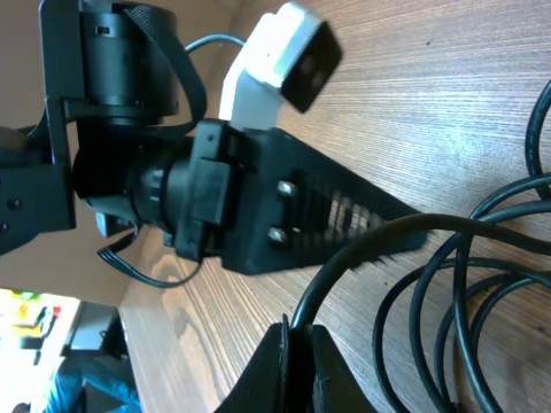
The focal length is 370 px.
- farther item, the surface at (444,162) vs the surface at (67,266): the surface at (67,266)
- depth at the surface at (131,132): 8.5 inches
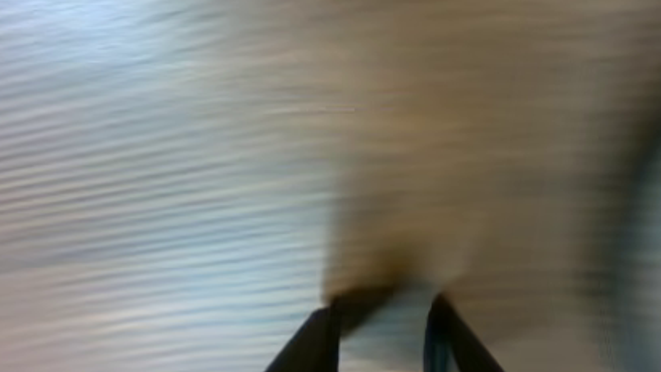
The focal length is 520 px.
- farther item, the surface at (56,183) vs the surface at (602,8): the surface at (56,183)
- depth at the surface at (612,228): 3.1 inches
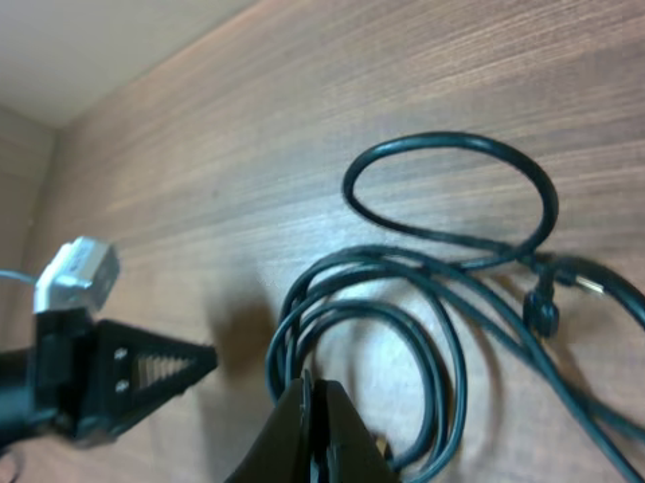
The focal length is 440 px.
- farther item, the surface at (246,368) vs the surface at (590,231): the surface at (246,368)
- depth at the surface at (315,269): 11.4 inches
